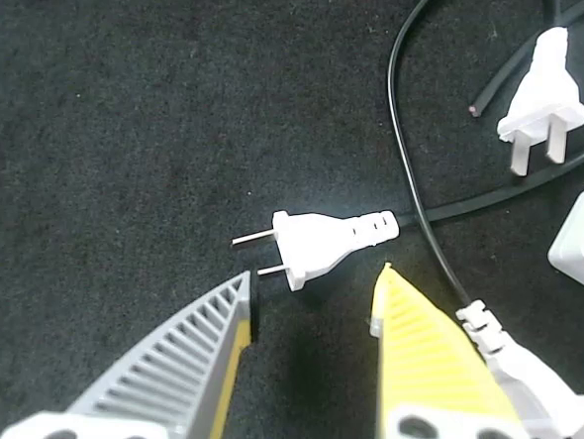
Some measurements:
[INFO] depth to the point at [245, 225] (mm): 152
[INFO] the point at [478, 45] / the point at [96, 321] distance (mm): 164
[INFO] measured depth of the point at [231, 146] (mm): 159
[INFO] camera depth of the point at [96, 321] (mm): 146
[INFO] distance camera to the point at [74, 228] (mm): 153
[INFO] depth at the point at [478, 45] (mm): 165
